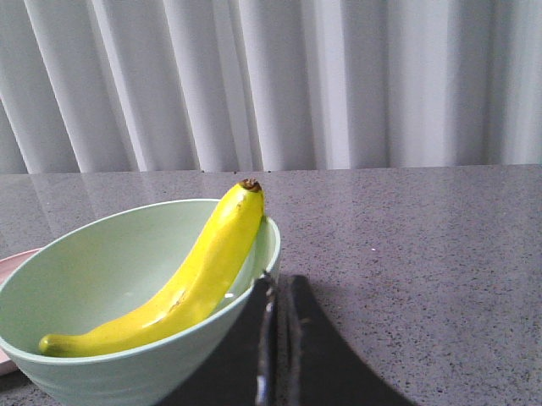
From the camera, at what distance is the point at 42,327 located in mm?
303

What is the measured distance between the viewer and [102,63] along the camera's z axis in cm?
77.3

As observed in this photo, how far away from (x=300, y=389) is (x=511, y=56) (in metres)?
0.64

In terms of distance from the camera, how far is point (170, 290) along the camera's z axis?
0.33 m

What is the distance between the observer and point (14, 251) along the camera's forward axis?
1.869 ft

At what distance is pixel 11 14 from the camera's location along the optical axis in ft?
2.56

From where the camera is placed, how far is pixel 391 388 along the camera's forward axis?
6.6cm

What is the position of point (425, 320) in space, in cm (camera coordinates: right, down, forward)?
(12.2, 10.2, 33.7)

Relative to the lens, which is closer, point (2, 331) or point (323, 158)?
point (2, 331)

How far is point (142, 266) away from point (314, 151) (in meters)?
0.41

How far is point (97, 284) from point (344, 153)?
44.8 cm

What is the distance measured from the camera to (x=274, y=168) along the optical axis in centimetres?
74.0

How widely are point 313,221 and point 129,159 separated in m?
0.49

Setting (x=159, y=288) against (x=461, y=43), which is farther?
(x=461, y=43)

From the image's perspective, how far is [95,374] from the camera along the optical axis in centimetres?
21.2

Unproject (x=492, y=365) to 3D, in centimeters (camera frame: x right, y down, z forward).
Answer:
(15.0, 11.8, 28.9)

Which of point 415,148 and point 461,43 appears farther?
point 415,148
